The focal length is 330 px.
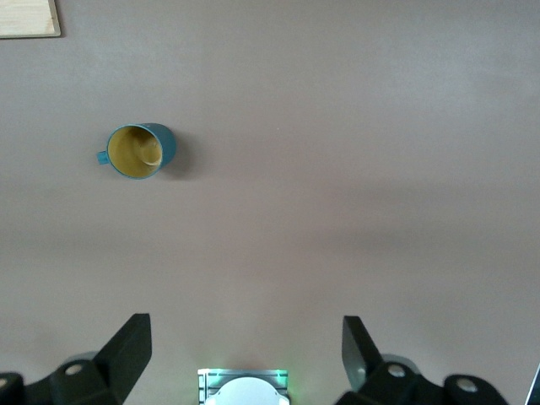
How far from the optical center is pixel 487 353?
728mm

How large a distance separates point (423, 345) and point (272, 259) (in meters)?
0.398

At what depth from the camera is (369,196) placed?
60.9cm

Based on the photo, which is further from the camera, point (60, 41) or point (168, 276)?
point (168, 276)

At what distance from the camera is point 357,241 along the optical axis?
0.635 metres

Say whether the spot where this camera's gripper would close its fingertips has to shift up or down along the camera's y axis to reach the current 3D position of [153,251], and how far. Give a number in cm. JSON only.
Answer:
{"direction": "down", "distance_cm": 3.3}

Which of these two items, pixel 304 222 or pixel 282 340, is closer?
pixel 304 222

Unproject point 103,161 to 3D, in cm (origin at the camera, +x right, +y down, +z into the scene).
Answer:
(-25.9, -6.5, 49.7)

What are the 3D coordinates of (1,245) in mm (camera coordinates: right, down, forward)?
(-512, 78, 611)

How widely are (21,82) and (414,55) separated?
65.0 centimetres

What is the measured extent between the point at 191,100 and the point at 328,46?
243mm

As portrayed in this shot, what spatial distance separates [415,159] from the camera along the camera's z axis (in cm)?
59.2

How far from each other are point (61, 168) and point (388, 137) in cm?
58.4

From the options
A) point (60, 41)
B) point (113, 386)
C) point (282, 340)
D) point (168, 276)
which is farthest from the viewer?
point (282, 340)

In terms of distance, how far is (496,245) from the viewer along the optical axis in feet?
2.131

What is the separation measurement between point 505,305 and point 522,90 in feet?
1.444

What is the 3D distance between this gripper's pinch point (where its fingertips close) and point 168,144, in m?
0.420

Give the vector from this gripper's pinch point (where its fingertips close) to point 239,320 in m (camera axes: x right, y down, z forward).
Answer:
(-0.058, 0.183, 0.515)

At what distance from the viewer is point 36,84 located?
20.96 inches

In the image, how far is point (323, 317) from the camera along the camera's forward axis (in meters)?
0.684

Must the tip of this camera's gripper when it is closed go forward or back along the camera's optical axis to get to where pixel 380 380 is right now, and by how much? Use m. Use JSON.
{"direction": "back", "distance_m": 0.064}

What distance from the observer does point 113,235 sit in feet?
2.015

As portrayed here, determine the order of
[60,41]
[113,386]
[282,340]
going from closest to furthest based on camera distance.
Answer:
[113,386]
[60,41]
[282,340]

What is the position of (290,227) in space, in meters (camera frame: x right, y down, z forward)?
(0.035, 0.045, 0.622)

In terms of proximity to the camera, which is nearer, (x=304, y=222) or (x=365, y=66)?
(x=365, y=66)

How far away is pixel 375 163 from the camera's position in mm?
591

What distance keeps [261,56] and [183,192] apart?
0.887ft
